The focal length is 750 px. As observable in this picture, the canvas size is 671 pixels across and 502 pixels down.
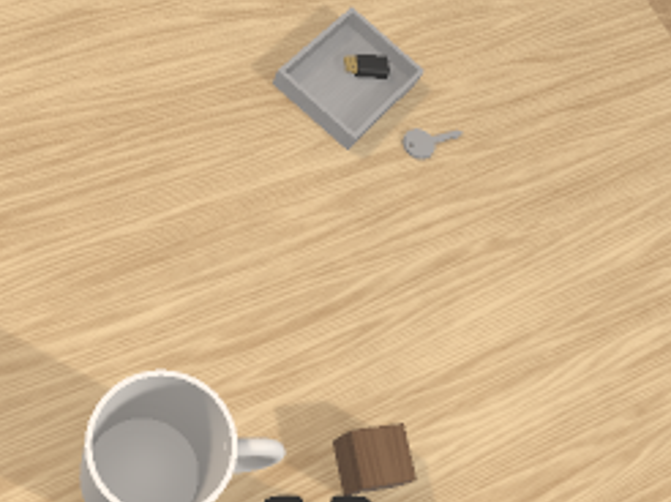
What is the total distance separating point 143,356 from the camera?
0.477 meters

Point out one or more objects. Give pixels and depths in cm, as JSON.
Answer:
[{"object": "cube", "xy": [375, 459], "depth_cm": 46.2}, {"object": "key", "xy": [424, 143], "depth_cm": 62.5}, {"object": "tray", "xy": [342, 91], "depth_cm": 62.0}, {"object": "mug", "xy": [162, 454], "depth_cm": 45.0}]

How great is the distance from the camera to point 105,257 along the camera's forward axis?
0.496 meters

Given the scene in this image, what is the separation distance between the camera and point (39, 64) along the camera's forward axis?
542 millimetres

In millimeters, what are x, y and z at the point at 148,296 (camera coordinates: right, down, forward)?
(-126, 30, 495)

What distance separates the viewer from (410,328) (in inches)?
21.77

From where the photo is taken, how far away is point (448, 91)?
661 mm

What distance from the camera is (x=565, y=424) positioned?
56.3 cm

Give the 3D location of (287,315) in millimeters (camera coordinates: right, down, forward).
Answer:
(-34, 46, 524)

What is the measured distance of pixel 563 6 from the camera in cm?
75.1

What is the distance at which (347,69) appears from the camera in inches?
24.46
